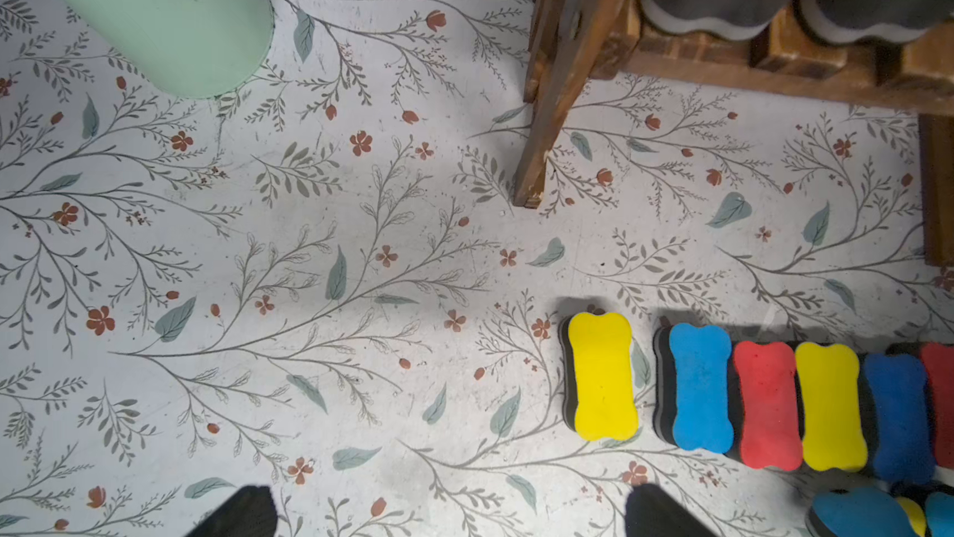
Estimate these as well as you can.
**Question:** The red eraser at pixel (765, 364) less wide than 80 mm?
Options: No | Yes
**Answer:** Yes

**Question:** What's the distance to the red eraser at pixel (765, 364) from the camera position?
Options: 104 mm | 226 mm | 48 mm
**Answer:** 226 mm

